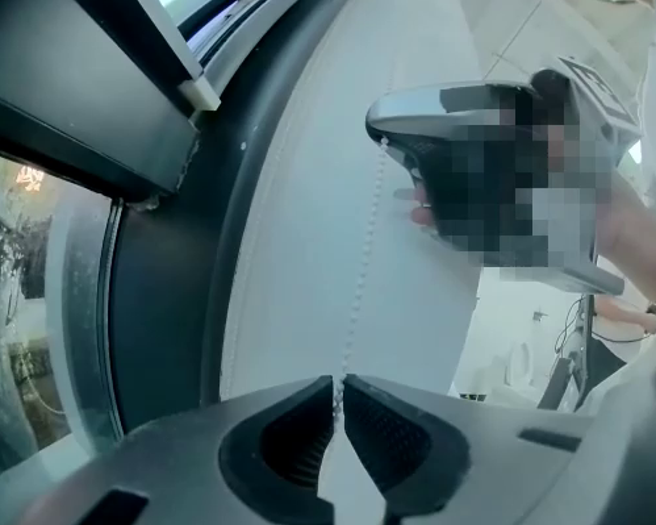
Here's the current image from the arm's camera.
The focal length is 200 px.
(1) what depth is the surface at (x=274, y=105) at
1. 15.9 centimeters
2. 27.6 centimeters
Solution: 1
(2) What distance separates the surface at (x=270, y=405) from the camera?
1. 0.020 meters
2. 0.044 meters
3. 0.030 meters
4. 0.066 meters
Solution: 4
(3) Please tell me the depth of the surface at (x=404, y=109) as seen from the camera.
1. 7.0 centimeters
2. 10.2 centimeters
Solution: 2
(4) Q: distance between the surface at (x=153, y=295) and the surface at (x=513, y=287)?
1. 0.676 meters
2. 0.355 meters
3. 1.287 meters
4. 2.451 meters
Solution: 4
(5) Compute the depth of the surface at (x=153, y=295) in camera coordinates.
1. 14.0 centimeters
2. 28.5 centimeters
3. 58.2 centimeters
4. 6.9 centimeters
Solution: 1
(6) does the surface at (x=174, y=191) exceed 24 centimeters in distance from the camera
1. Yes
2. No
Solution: 2
